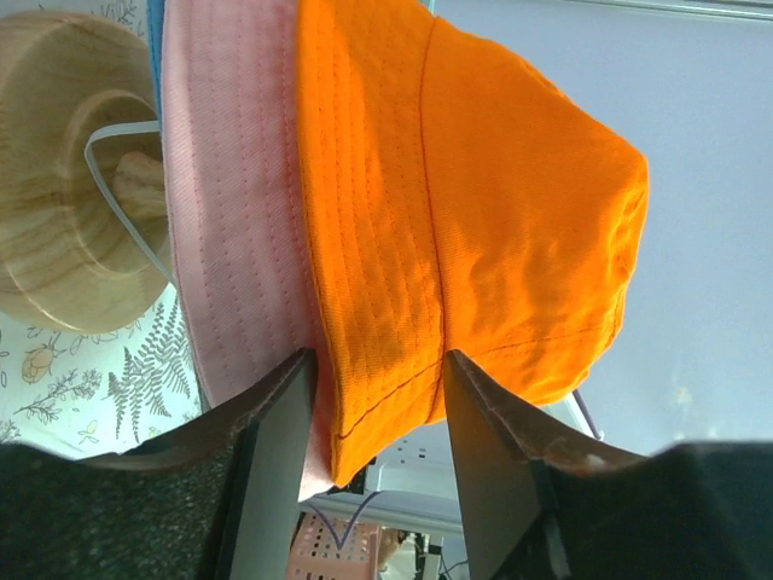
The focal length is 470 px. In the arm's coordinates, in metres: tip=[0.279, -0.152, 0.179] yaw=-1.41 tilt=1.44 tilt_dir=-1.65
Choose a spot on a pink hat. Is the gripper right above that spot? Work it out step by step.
Pink hat: at (234, 202)
Going straight down, the gripper lands at: (378, 355)
Offset right in the image: about 0.027 m (as if seen from straight overhead; perspective puts the point's pixel left of the landing spot)
Offset up in the image: about 0.036 m
Image right, in the arm's axes = (cos(yaw), sin(yaw)) = (cos(-1.41), sin(-1.41)) = (0.160, -0.987)
Image up, in the arm's axes = (-sin(yaw), cos(yaw)) = (0.987, 0.160)
Move = offset right * image right + offset up * image up = 0.027 * (0.160, -0.987) + 0.036 * (0.987, 0.160) = (0.040, -0.021) m
Target = tip + move = (0.279, -0.152) + (0.040, -0.021) = (0.319, -0.173) m
Length of the move = sqrt(0.040^2 + (-0.021)^2) = 0.045 m
Lined up (within 0.02 m)? 0.045 >= 0.02, so no
